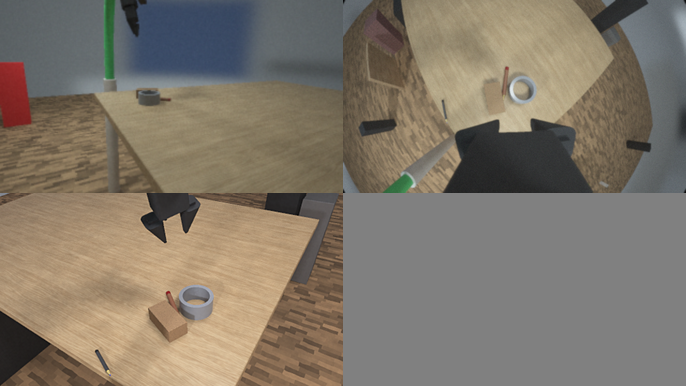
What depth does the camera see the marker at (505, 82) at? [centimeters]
about 43.9 cm
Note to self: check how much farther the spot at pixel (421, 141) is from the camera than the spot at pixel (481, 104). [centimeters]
about 66.8 cm
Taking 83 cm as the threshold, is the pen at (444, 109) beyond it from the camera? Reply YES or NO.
NO
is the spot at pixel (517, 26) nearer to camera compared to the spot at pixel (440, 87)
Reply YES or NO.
NO
